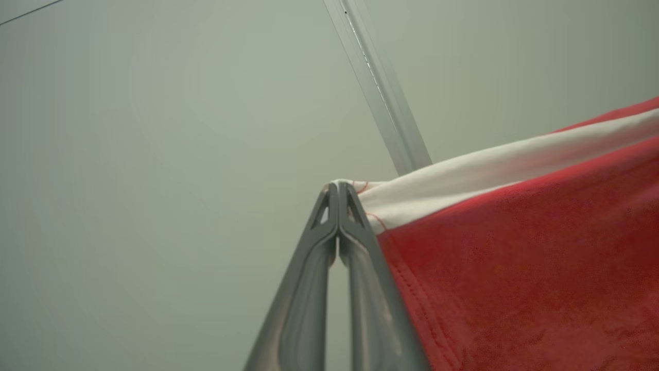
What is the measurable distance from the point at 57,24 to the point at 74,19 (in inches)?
0.86

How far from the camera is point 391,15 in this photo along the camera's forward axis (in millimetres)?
416

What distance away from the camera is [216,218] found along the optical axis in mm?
351

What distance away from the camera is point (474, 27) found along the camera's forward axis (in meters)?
0.457

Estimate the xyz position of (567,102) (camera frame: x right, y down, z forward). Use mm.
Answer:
(476, -156, 488)

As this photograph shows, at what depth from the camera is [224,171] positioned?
0.353 m

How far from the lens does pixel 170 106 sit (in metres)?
0.336

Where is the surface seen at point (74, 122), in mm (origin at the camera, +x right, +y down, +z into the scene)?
(-330, -74, 308)

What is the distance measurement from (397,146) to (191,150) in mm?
307

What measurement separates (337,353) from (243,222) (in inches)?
10.52

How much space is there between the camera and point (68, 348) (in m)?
0.308

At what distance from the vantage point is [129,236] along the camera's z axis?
1.067 feet

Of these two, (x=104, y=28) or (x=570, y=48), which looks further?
(x=570, y=48)

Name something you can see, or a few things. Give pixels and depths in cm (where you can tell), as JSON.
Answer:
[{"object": "pale wall", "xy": [129, 181], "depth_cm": 32.4}, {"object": "red garment", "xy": [514, 247]}, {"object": "metal rail", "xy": [381, 93], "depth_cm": 40.7}]

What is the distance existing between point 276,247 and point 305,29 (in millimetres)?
329

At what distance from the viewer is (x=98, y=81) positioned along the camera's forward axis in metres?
0.313

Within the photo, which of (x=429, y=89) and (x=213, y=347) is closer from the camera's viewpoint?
(x=213, y=347)
